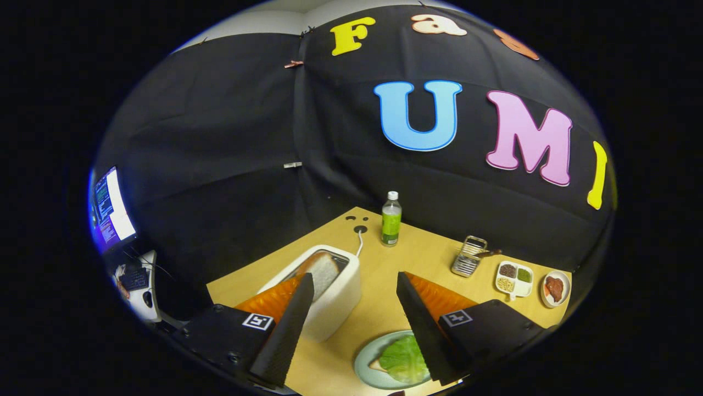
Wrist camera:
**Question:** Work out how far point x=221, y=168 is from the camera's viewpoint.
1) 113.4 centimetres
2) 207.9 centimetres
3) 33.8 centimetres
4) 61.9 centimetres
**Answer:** 4

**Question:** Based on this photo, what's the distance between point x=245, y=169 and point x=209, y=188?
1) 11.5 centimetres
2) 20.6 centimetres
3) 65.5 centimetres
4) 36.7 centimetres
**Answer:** 2

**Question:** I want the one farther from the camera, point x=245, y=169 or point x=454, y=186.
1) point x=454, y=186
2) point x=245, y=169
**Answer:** 2

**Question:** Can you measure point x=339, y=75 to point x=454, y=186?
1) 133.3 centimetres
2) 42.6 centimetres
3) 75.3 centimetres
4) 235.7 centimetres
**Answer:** 3

